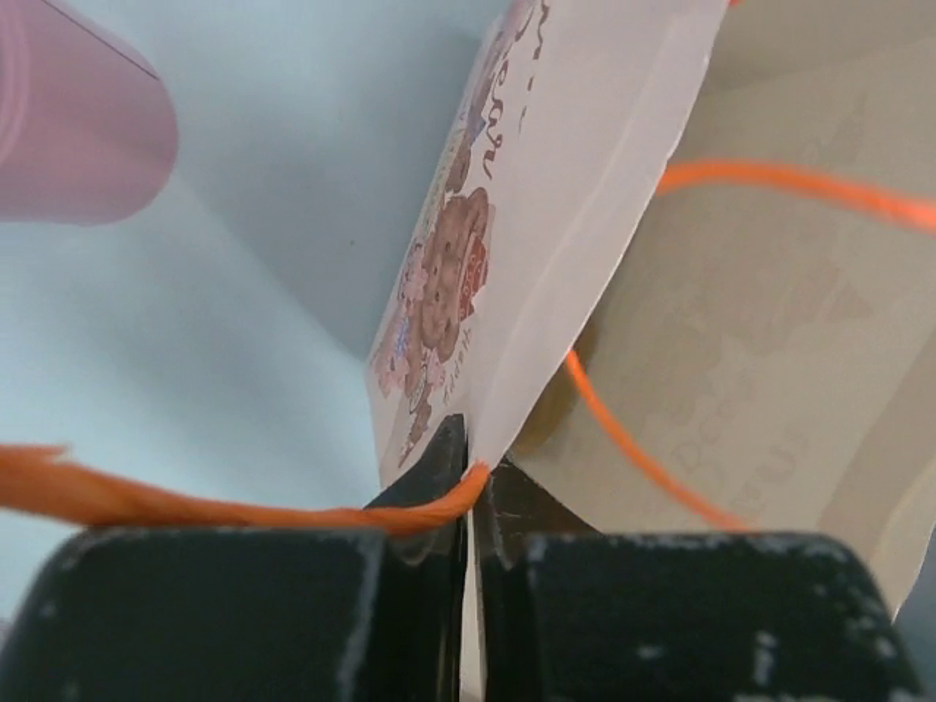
<question>Which way to the pink holder at column 89, row 132 from the tool tip, left or right?</question>
<answer>The answer is left.</answer>
<question>Please tell me the depth of the pink holder at column 89, row 132 as seen from the camera.</question>
<answer>The pink holder at column 89, row 132 sits about 9 inches away.</answer>
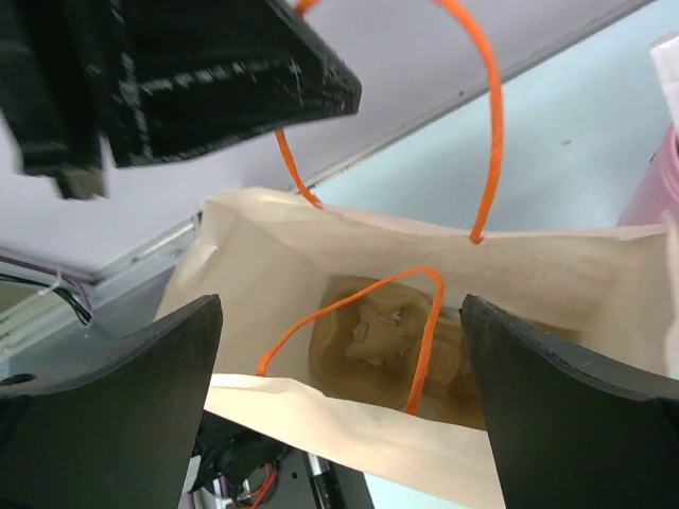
<question>Which way to the pink cup at column 656, row 196 from the tool tip, left or right?</question>
<answer>The answer is right.</answer>
<question>Please tell me the depth of the pink cup at column 656, row 196 as seen from the camera.</question>
<answer>The pink cup at column 656, row 196 sits about 11 inches away.</answer>
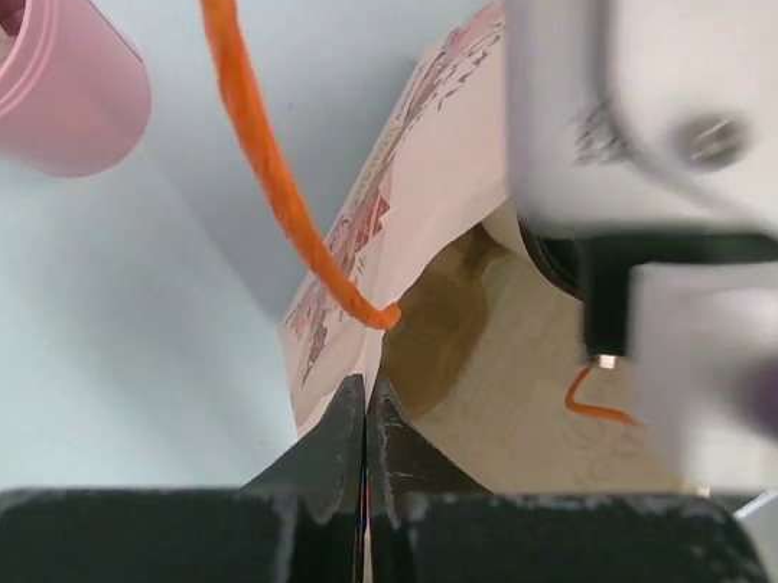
<question>Which way to the pink holder at column 64, row 108 from the tool tip, left or right?</question>
<answer>The answer is left.</answer>
<question>Please tell me the depth of the pink holder at column 64, row 108 as seen from the camera.</question>
<answer>The pink holder at column 64, row 108 sits about 10 inches away.</answer>
